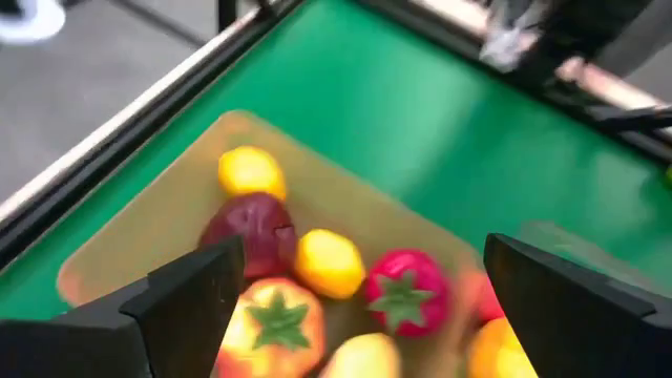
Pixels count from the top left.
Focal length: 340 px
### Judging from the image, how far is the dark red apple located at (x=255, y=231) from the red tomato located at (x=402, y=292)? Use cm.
11.9 cm

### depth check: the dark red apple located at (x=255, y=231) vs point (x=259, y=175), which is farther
Point (x=259, y=175)

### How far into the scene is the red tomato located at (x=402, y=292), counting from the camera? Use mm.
256 mm

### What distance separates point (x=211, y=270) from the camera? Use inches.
3.3 in

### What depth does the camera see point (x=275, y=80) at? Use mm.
417 mm

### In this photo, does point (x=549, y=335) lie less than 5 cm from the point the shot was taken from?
No

